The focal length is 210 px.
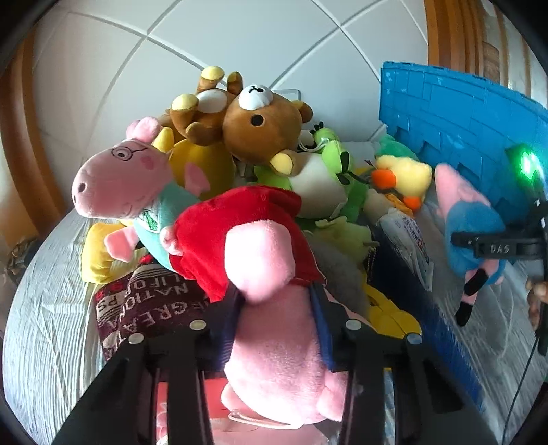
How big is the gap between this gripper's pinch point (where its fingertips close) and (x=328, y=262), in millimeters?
69

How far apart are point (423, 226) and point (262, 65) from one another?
23.26 inches

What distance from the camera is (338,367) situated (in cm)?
6.4

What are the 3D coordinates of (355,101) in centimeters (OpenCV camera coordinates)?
(29.9, -47.0, 61.3)

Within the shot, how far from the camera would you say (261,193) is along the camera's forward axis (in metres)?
0.146

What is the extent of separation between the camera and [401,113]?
0.411 metres

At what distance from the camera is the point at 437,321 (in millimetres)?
172

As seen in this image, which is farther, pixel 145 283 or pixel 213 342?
pixel 145 283

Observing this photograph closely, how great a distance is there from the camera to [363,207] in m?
0.309

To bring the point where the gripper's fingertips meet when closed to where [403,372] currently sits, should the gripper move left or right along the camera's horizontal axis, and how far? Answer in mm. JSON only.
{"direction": "right", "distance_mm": 47}

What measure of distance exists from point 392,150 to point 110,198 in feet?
1.499

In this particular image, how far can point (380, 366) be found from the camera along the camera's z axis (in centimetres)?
5.2

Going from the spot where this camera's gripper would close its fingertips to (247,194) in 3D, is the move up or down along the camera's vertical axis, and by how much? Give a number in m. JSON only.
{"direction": "up", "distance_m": 0.061}

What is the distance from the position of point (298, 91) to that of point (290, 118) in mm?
436

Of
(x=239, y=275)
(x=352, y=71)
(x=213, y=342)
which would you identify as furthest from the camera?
(x=352, y=71)

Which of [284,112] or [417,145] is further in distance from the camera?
[417,145]

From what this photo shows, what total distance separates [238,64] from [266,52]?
9.2 centimetres

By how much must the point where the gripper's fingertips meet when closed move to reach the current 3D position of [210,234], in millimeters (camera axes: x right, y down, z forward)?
(-40, -33, 2)

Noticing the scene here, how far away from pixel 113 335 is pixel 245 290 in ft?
0.637

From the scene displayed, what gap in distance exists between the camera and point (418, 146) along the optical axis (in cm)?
38.8

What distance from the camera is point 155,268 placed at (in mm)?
236

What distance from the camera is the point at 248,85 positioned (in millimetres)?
509

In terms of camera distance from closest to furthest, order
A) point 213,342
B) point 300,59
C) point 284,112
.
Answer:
point 213,342, point 284,112, point 300,59

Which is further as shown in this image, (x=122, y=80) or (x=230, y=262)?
(x=122, y=80)

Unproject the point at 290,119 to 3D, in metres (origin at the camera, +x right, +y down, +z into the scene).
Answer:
(0.023, -0.144, 0.244)

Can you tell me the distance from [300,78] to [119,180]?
61.9cm

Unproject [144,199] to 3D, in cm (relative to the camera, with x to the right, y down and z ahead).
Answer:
(-12.1, -3.1, 17.0)
